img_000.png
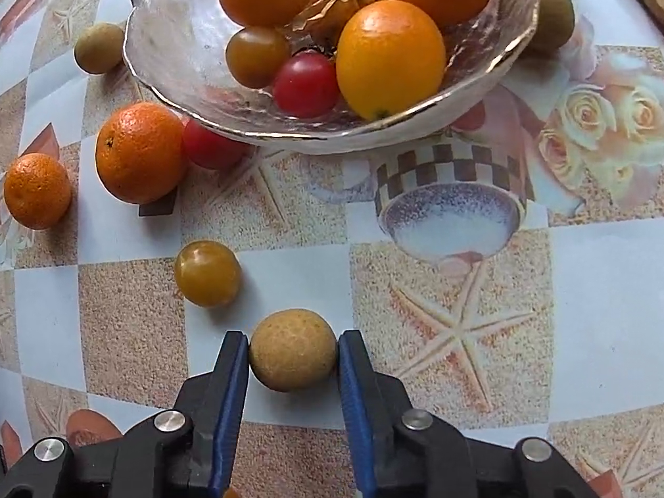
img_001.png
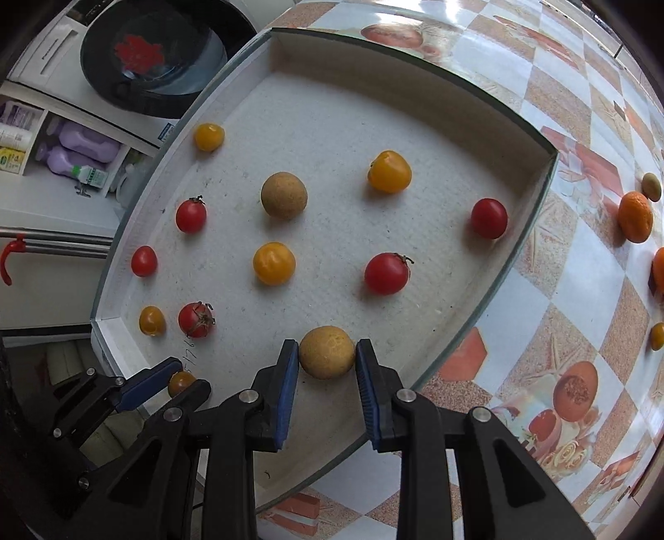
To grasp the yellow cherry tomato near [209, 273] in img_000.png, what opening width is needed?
It's about 2.3 cm across.
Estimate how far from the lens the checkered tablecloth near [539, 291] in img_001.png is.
10.5 cm, roughly.
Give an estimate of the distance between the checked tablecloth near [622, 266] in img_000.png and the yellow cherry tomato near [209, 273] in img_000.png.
Just about 13.5 cm.
